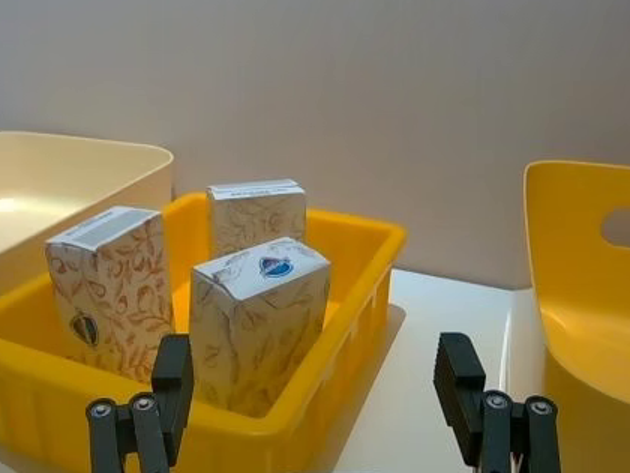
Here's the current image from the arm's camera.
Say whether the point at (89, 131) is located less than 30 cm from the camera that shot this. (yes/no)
No.
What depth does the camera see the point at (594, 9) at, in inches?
16.3 in.
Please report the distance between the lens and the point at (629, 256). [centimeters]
43.9 cm.
